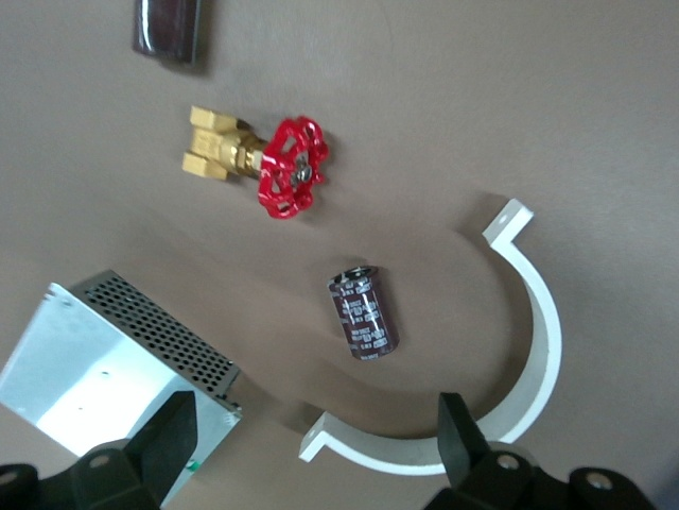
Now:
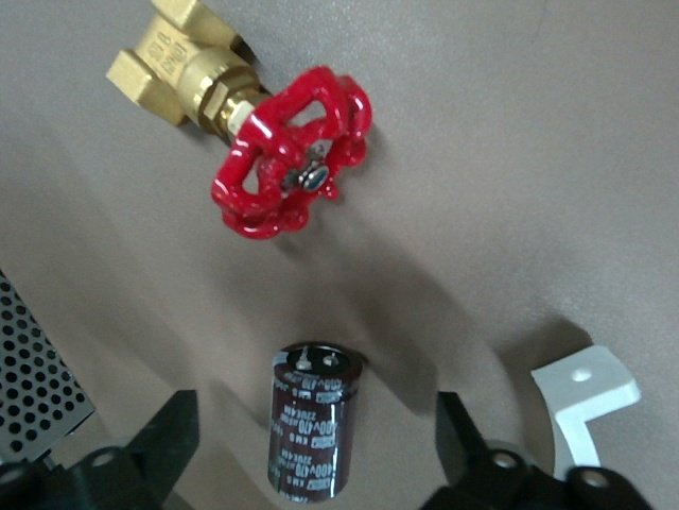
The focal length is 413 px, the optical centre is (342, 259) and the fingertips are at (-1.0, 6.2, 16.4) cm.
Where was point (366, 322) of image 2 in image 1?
[372, 247]
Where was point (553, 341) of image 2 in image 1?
[486, 209]
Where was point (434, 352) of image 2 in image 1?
[419, 247]
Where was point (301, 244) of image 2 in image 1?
[316, 215]
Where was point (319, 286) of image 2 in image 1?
[337, 235]
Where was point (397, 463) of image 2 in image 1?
[429, 325]
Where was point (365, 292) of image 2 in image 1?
[364, 229]
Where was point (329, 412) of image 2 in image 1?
[368, 296]
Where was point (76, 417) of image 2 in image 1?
[232, 373]
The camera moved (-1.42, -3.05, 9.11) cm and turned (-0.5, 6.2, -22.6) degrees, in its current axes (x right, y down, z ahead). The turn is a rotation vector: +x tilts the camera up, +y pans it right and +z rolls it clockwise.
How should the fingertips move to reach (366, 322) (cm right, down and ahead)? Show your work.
Same point in image 1: (372, 247)
Lens distortion: small
Corrected for the turn = (372, 247) rotated by (0.5, -6.2, 22.6) degrees = (331, 247)
Disparity in y = 247 - 322 = -75 px
Pixels from centre = 247 - 259 = -12 px
Depth = (focal length * move down - pixels from centre * move ahead) / disparity = (413 * (-3.05) - (-12) * 9.11) / (-75) = (-1259.65 - (-109.32)) / (-75) = -1150.33 / (-75) = 15.3 cm
Right of the camera = (x - centre x) * depth / focal length = (366 - 342) * 15.3 / 413 = 0.9 cm
Down from the camera = (y - centre y) * depth / focal length = (322 - 259) * 15.3 / 413 = 2.3 cm
From the fingertips = (right, down, depth) - fingertips = (0.9, 2.3, 15.3) - (-1.0, 6.2, 16.4) = (1.9, -3.9, -1.1) cm
Would closing now pinch that exact spot? no
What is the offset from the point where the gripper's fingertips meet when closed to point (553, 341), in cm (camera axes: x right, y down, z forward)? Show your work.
Same point in image 1: (486, 209)
Lens distortion: small
Corrected for the turn = (486, 209) rotated by (0.5, -6.2, 22.6) degrees = (447, 256)
Disparity in x = 447 - 553 = -106 px
Pixels from centre = 447 - 342 = 105 px
Depth = (focal length * move right - pixels from centre * move ahead) / disparity = (413 * (-1.42) - 105 * 9.11) / (-106) = (-586.46 - 956.55) / (-106) = -1543.01 / (-106) = 14.6 cm
Right of the camera = (x - centre x) * depth / focal length = (553 - 342) * 14.6 / 413 = 7.5 cm
Down from the camera = (y - centre y) * depth / focal length = (341 - 259) * 14.6 / 413 = 2.9 cm
From the fingertips = (right, down, depth) - fingertips = (7.5, 2.9, 14.6) - (-1.0, 6.2, 16.4) = (8.5, -3.3, -1.8) cm
Would closing now pinch that exact spot? no
